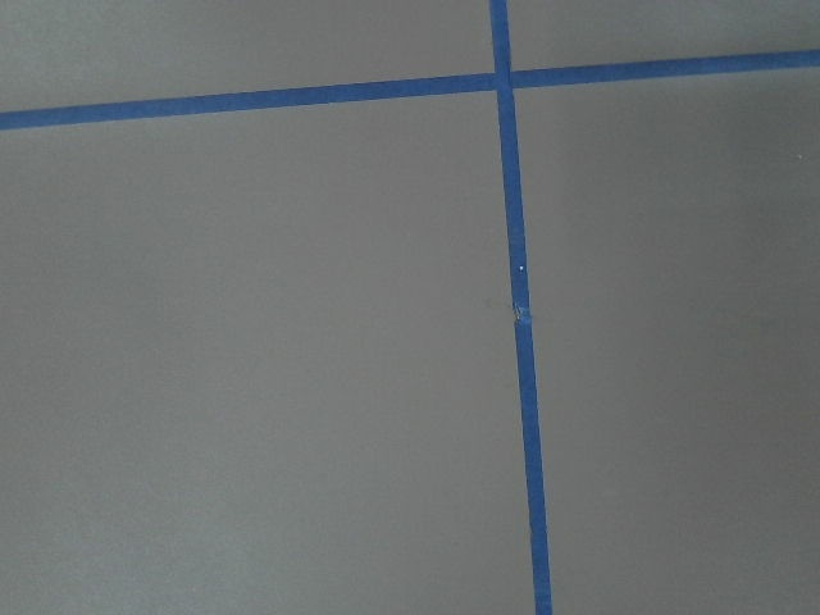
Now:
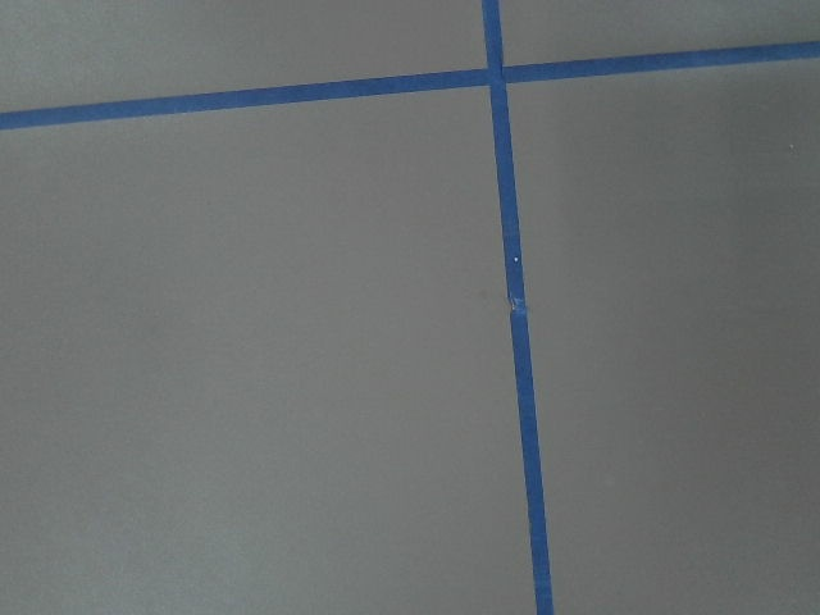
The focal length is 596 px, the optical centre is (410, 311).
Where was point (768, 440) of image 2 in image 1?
[770, 450]
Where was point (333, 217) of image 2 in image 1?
[337, 222]
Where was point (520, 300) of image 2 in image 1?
[525, 309]
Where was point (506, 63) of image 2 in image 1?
[514, 68]
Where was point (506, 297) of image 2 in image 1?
[511, 306]
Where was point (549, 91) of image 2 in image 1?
[556, 97]
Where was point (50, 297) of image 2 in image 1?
[50, 301]
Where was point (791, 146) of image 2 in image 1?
[799, 156]
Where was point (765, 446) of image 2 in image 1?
[767, 457]
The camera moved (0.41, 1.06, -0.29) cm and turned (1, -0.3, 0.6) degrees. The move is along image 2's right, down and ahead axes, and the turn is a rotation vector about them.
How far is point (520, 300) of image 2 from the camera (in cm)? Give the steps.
Match in image 1: (525, 309)
Lens distortion: small
Without the rotation = (525, 309) rotated by (-1, 0.3, -0.6) degrees = (528, 318)
Disparity in y = 318 − 300 = 18 px
Pixels from centre = 318 − 311 = 7 px
Depth = (focal length × move down − pixels from centre × move ahead) ÷ disparity = (596 × 1.06 − 7 × (-0.29)) ÷ 18 = (631.76 − (-2.03)) ÷ 18 = 633.79 ÷ 18 = 35.2 cm
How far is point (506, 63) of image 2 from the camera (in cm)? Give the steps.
Match in image 1: (514, 68)
Lens distortion: small
Without the rotation = (514, 68) rotated by (-1, 0.3, -0.6) degrees = (514, 79)
Disparity in y = 79 − 63 = 16 px
Pixels from centre = 79 − 311 = -232 px
Depth = (focal length × move down − pixels from centre × move ahead) ÷ disparity = (596 × 1.06 − (-232) × (-0.29)) ÷ 16 = (631.76 − 67.28) ÷ 16 = 564.48 ÷ 16 = 35.3 cm
